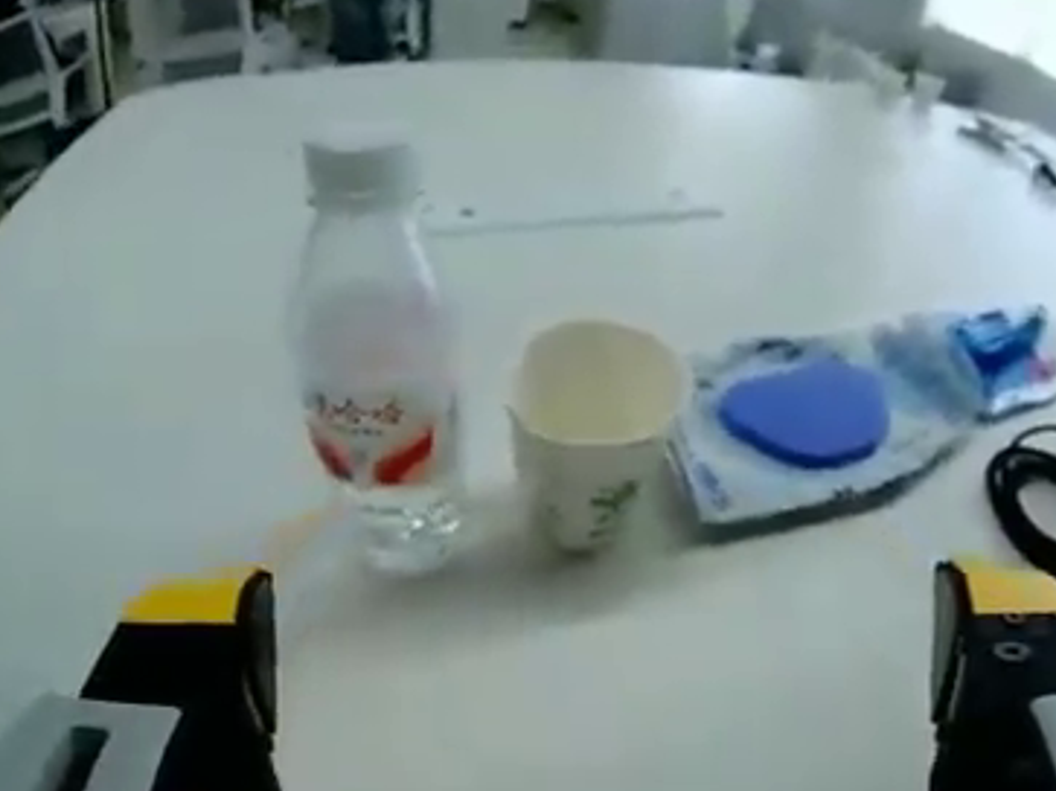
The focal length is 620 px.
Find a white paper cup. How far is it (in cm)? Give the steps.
Position in the image: (597, 394)
Edges: (552, 543), (620, 327)
Span in the image = √((620 − 552)² + (543 − 327)²) = 226 px
Physical span ≈ 9.4 cm
Depth = focal length × physical span / span in the image = 620 × 9.4 / 226 = 25.8 cm
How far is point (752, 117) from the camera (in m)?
0.856
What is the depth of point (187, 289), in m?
0.375
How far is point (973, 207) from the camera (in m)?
0.706
